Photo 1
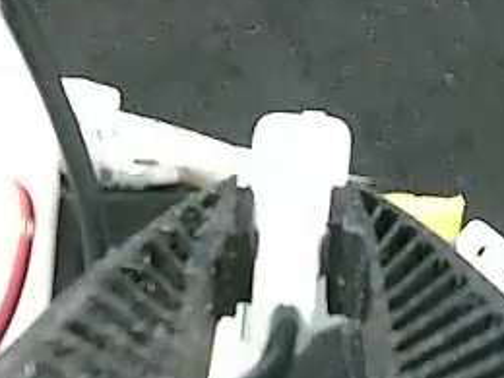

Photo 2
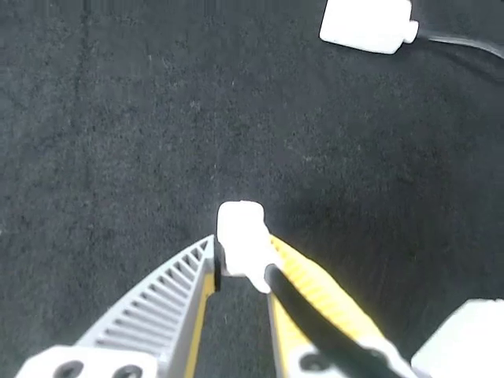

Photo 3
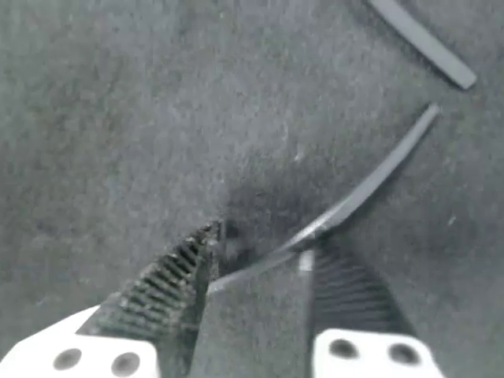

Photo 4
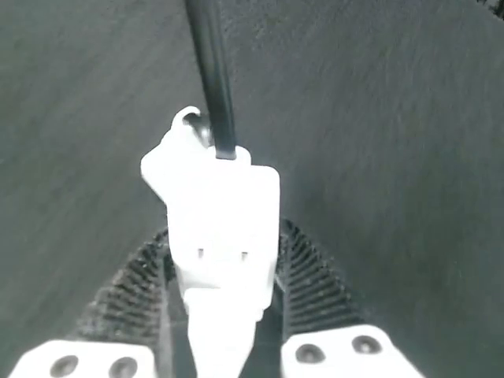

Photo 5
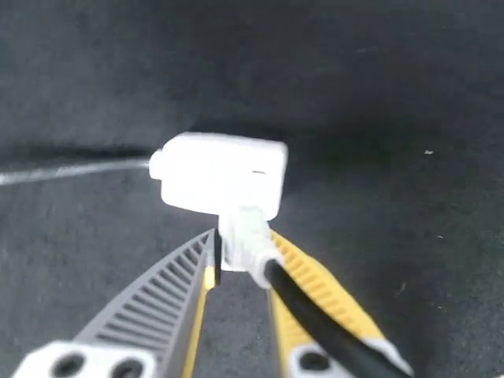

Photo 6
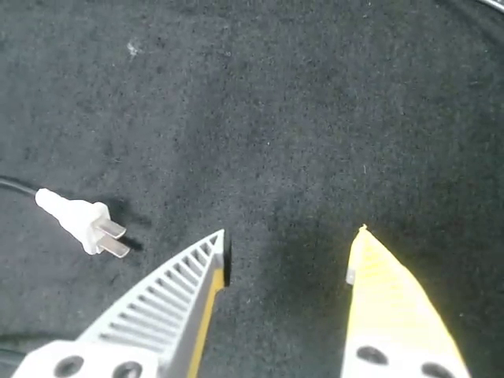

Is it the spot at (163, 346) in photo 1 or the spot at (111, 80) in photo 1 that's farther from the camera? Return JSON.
{"estimate": "spot at (111, 80) in photo 1"}

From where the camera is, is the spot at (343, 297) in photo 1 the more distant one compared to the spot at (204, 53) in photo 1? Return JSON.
{"estimate": false}

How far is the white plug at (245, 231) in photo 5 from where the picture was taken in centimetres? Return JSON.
{"estimate_cm": 12.0}

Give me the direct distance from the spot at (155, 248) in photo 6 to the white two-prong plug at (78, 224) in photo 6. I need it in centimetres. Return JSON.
{"estimate_cm": 3.5}

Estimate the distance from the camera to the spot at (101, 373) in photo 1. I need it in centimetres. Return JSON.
{"estimate_cm": 9.4}

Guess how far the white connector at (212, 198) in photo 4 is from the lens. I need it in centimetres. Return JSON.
{"estimate_cm": 10.1}

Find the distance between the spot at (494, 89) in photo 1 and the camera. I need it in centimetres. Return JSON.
{"estimate_cm": 32.7}

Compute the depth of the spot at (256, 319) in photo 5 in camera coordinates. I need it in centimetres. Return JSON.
{"estimate_cm": 19.1}

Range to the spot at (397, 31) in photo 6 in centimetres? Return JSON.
{"estimate_cm": 16.9}

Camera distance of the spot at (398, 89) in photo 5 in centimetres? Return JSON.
{"estimate_cm": 14.9}

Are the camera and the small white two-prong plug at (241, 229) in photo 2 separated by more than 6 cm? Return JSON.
{"estimate": true}

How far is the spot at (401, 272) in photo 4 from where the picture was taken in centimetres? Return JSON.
{"estimate_cm": 17.7}

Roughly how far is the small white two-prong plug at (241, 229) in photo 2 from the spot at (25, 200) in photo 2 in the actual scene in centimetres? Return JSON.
{"estimate_cm": 13.4}

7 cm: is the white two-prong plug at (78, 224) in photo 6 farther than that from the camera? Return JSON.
{"estimate": true}

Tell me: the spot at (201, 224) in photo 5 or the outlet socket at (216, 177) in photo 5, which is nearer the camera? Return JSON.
{"estimate": "outlet socket at (216, 177) in photo 5"}

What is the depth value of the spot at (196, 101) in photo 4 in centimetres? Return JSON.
{"estimate_cm": 17.5}

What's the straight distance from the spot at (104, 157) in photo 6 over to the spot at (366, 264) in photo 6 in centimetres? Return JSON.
{"estimate_cm": 12.9}

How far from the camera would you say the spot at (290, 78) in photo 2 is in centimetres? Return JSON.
{"estimate_cm": 21.6}

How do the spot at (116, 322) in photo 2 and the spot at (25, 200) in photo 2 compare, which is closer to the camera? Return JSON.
{"estimate": "spot at (116, 322) in photo 2"}

